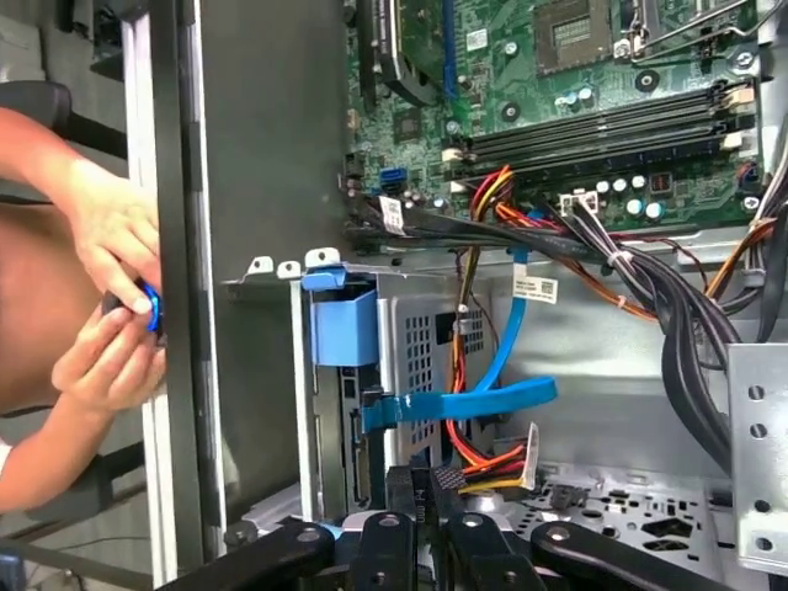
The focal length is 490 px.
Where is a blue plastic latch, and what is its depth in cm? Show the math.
Pixel: (342, 325)
Edge pixels: (312, 331), (377, 328)
Span in pixels = √((377 - 312)² + (331 - 328)²) = 65 px
Real span ≈ 2.7 cm
Distance from the camera = focal length · real span / span in pixels = 490 · 2.7 / 65 = 20.4 cm
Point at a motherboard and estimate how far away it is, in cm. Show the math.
Pixel: (617, 105)
Edge pixels: (347, 115), (756, 115)
Span in pixels = 756 - 347 = 409 px
Real span ≈ 24.3 cm
Distance from the camera = focal length · real span / span in pixels = 490 · 24.3 / 409 = 29.1 cm
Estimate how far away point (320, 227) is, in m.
0.320
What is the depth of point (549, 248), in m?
0.236
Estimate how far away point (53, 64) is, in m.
1.969
